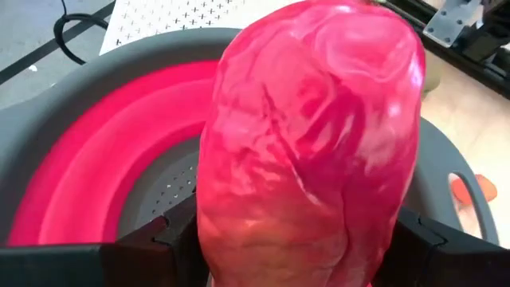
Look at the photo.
Q1. Left or right: which lateral move takes the gripper toward the bowl at (95,151)?
A1. left

Q2. Keeping the red fruit at (314,136) where it is, which way must the bowl at (95,151) be moved to reach it, right or left?
A2. right

Q3. Which vertical direction, in this photo, should the gripper move to close the distance between itself and the red fruit at (314,136)?
A3. up

Q4. The bowl at (95,151) is the goal; which way does the red fruit at (314,136) move relative to the camera: farther or closer?
A4. farther

